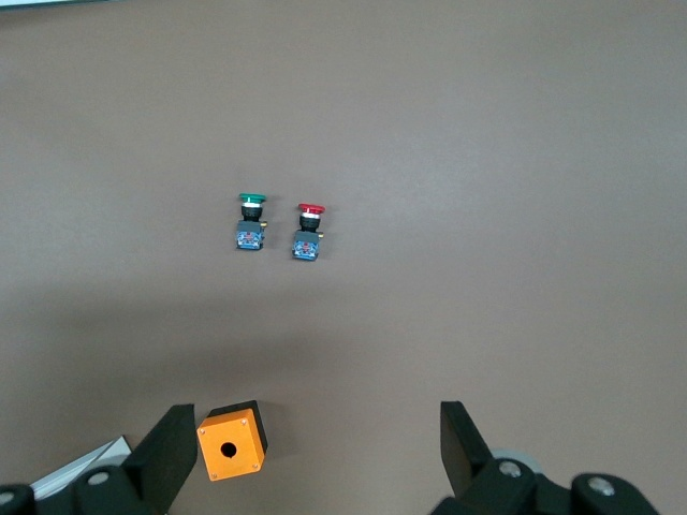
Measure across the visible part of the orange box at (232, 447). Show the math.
Actual span ≈ 9.6 cm
Edges: (224, 407), (238, 476)
Apparent span = √((238 - 224)² + (476 - 407)²) = 70 px
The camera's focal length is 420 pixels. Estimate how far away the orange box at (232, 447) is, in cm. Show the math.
Depth = focal length · actual span / apparent span = 420 · 9.6 / 70 = 57.6 cm
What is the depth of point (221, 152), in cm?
60.2
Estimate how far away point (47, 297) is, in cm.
61.5
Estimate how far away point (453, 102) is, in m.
0.599
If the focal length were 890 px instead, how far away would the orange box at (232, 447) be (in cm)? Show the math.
Depth = focal length · actual span / apparent span = 890 · 9.6 / 70 = 122.1 cm
